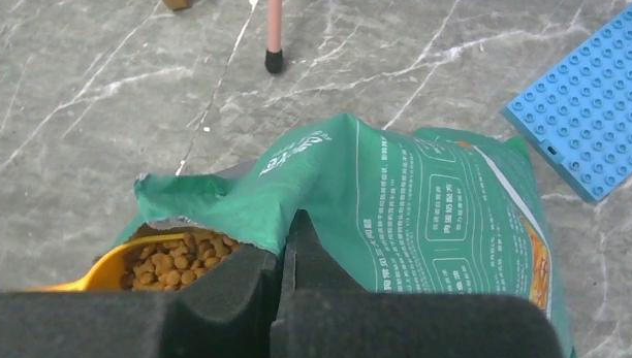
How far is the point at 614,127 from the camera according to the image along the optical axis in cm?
45.2

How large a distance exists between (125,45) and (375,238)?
1.450 feet

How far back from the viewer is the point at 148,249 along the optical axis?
194 mm

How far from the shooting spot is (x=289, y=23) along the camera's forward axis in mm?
504

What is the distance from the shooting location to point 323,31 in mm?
501

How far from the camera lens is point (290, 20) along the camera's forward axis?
0.504 metres

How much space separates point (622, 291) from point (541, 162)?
14.4cm

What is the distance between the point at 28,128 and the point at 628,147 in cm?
63.7

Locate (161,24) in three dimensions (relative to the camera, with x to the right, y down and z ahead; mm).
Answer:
(-180, -180, 509)

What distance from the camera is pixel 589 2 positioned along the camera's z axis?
0.497 meters

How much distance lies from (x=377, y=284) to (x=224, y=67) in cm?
38.6

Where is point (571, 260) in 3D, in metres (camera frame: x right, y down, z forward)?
(0.252, 0.080, 0.450)

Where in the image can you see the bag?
(407, 195)

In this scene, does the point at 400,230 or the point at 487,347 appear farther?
the point at 400,230

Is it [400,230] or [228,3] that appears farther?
[228,3]

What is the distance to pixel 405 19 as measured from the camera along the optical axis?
0.500 metres

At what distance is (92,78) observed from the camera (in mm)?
500

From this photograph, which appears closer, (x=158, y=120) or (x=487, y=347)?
(x=487, y=347)
